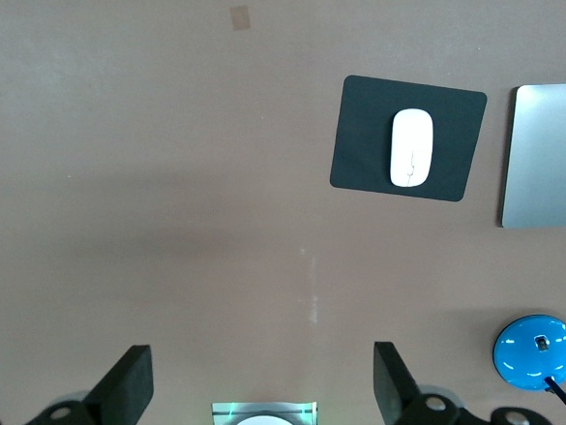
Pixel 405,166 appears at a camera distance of 54.1 cm.
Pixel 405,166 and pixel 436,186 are 6.8 cm apart.
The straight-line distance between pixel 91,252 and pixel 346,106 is 46.4 cm.
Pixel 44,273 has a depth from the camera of 62.4 cm.
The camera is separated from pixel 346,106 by 53.7 cm.
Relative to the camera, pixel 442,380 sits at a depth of 66.8 cm.
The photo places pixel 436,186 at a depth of 56.8 cm.
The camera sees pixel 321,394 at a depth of 68.1 cm.
